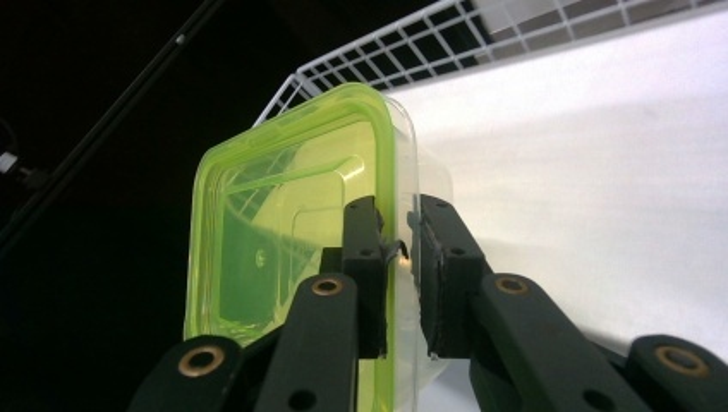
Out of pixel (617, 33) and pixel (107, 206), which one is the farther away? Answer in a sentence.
Between pixel (107, 206) and pixel (617, 33), the one that lies farther from the camera is pixel (107, 206).
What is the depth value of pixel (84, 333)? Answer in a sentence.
Seen from the camera, pixel (84, 333) lies at a depth of 41.5 in.
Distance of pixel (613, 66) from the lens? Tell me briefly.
The camera is separated from pixel (613, 66) by 6.8 in.
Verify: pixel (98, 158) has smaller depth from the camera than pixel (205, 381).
No
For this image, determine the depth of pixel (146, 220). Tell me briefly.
The picture puts pixel (146, 220) at a depth of 44.2 in.
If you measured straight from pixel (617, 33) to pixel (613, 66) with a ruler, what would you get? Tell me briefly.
The 3D distance between pixel (617, 33) and pixel (613, 66) comes to 0.9 in.
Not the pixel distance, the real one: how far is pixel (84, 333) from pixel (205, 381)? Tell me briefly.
distance from pixel (84, 333) to pixel (205, 381) is roughly 51.5 in
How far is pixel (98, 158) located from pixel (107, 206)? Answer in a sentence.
Measured in 3D, the distance from pixel (98, 158) to pixel (107, 206) is 5.4 in.
